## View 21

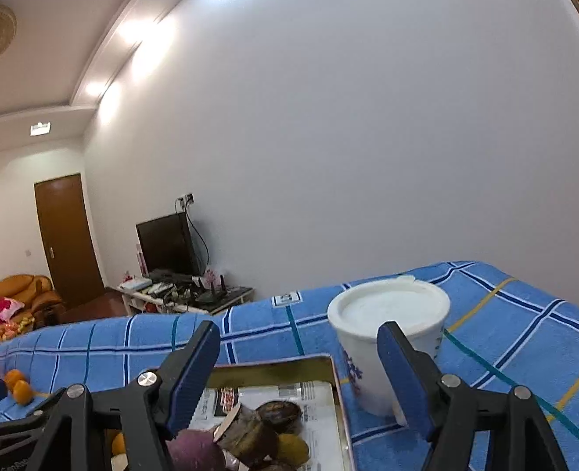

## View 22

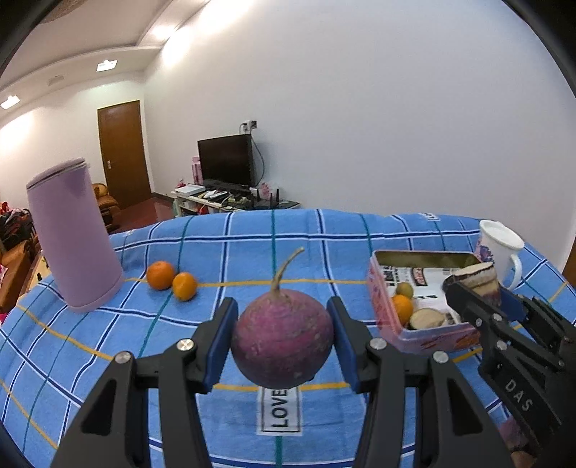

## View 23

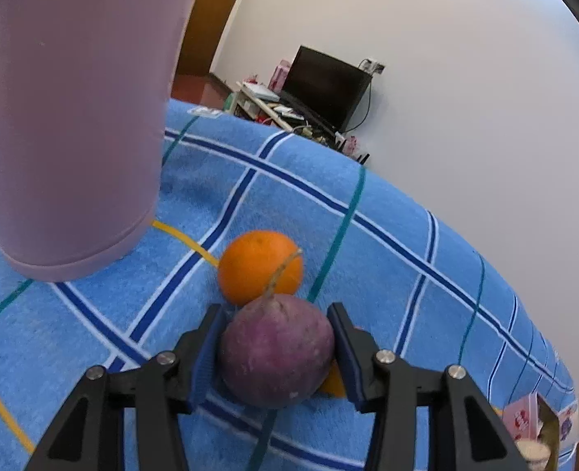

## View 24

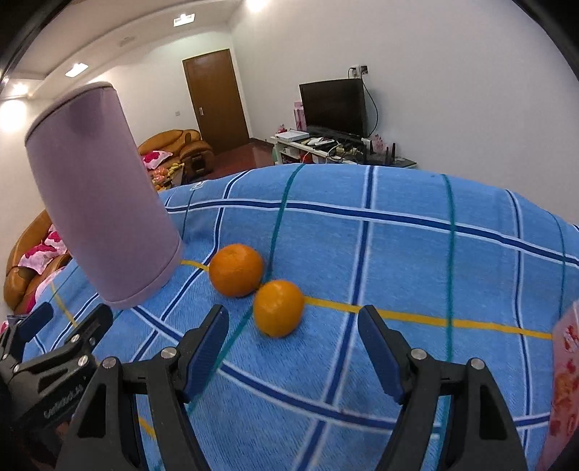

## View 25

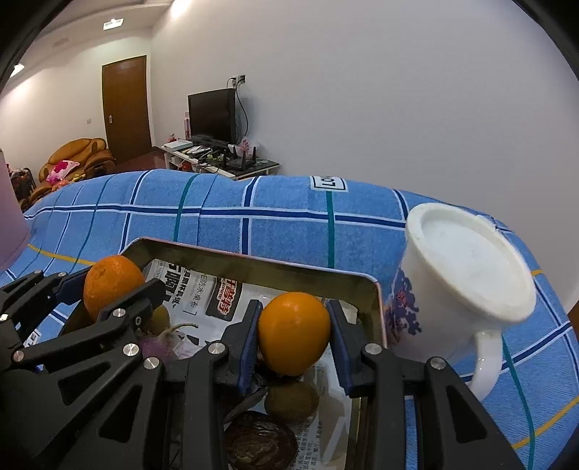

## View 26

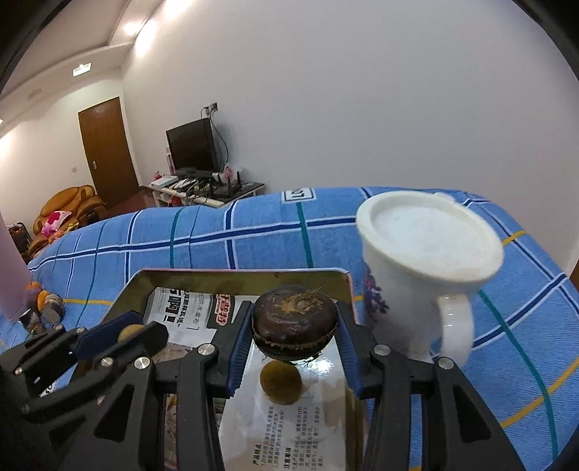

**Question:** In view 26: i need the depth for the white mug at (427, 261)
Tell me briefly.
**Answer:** 9cm.

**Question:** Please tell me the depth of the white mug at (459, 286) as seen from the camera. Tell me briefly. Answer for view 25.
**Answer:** About 7cm.

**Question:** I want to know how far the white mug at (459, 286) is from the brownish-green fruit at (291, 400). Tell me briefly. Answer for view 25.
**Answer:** Close to 10cm.

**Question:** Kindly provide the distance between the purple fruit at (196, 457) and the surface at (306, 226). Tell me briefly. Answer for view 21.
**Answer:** approx 122cm

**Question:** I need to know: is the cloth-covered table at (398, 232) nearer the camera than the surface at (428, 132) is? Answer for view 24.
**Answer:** Yes

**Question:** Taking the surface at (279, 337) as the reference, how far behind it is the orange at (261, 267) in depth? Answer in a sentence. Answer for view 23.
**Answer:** The gap is 4cm.

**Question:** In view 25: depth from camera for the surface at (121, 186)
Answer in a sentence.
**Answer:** It's 22cm away.

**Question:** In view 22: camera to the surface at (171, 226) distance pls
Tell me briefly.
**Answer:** Roughly 37cm from the viewpoint.

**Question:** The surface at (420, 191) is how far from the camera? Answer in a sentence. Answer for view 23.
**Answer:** It's about 123cm away.

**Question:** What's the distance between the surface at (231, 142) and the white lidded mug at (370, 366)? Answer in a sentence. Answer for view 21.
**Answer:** I'd say 152cm.

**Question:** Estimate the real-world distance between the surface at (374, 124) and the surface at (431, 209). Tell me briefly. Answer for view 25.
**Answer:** Straight line: 101cm.

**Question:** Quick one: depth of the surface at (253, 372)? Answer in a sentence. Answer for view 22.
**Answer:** Its depth is about 8cm.

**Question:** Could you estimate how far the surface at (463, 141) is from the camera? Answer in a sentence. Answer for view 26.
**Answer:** It's roughly 64cm from the lens.

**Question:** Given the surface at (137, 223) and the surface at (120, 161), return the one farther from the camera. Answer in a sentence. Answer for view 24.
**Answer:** The surface at (137, 223) lies farther out.

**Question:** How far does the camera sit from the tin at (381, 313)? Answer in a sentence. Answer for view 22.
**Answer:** It's about 22cm away.

